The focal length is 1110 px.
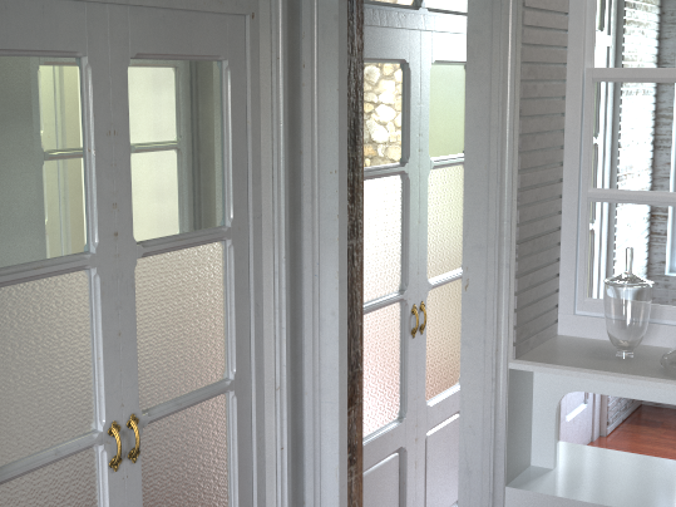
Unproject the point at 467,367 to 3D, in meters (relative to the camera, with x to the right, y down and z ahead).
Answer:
(0.34, 0.30, 2.93)

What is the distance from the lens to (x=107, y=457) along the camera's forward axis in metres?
2.58

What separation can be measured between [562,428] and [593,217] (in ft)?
8.55

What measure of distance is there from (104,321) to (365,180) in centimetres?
125

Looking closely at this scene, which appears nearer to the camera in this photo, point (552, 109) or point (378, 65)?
point (552, 109)

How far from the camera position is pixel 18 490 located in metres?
2.37

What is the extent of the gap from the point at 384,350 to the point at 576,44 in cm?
128

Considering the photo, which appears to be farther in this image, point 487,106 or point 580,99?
point 580,99

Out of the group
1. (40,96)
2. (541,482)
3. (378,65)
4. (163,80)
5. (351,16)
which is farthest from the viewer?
(378,65)

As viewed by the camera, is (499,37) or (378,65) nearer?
(499,37)

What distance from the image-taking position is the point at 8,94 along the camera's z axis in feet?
7.45

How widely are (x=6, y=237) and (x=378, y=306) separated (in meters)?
1.61

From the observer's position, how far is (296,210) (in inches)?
123

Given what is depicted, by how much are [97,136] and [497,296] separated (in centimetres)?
107

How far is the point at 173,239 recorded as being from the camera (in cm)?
274

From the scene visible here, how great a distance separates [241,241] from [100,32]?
73 centimetres

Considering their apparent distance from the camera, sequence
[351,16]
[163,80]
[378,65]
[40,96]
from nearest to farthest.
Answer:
[40,96] → [163,80] → [351,16] → [378,65]

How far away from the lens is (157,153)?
268 cm

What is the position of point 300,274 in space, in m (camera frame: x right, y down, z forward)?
(-0.11, 0.06, 3.16)

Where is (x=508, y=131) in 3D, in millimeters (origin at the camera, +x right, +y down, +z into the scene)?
(430, -308, 2784)

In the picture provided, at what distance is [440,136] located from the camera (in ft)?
13.2

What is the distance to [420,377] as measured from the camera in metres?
3.99

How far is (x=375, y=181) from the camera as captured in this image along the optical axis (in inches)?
143
